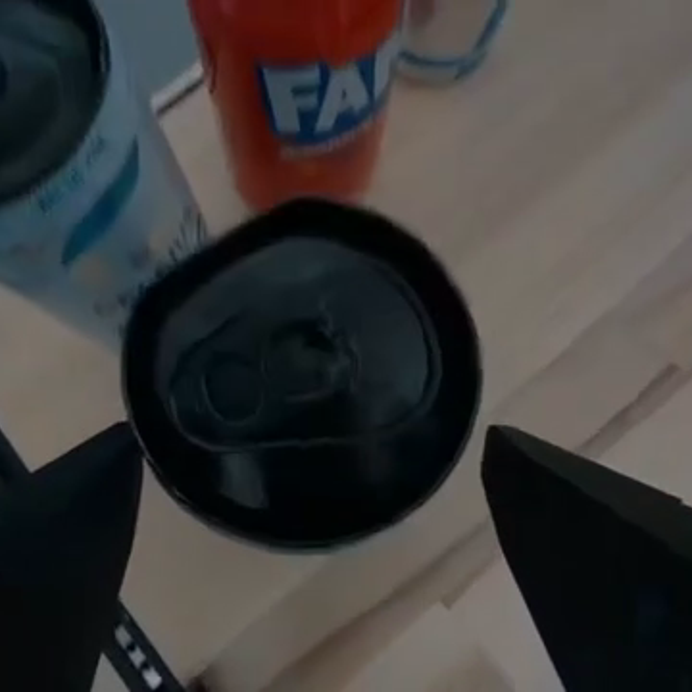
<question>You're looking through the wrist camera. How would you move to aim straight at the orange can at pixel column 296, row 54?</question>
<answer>Aligning the claw with the orange can at pixel column 296, row 54 in the gripper frame takes 4 mm left and 74 mm up.</answer>
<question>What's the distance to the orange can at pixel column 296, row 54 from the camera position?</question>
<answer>The distance between the lens and the orange can at pixel column 296, row 54 is 167 mm.</answer>
